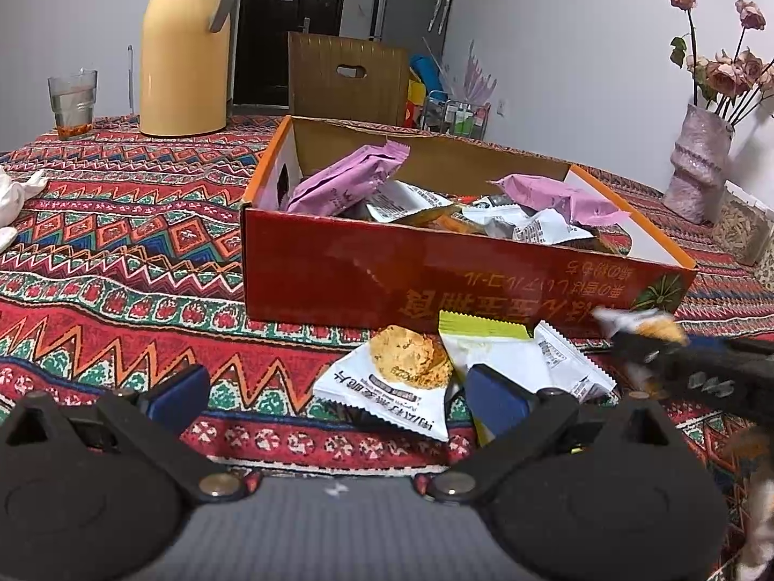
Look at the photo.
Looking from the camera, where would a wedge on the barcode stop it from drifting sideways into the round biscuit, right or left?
left
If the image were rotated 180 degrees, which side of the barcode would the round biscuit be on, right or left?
right
